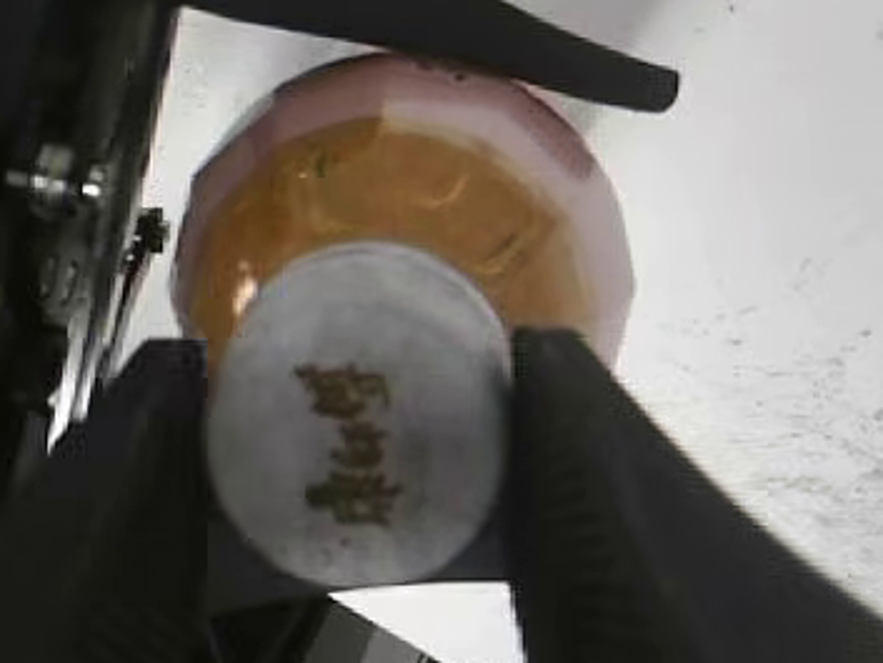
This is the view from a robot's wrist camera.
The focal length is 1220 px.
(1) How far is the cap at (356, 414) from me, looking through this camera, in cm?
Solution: About 11.0 centimeters.
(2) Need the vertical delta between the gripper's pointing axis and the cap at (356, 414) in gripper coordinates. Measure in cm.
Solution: Up: 0.8 centimeters.
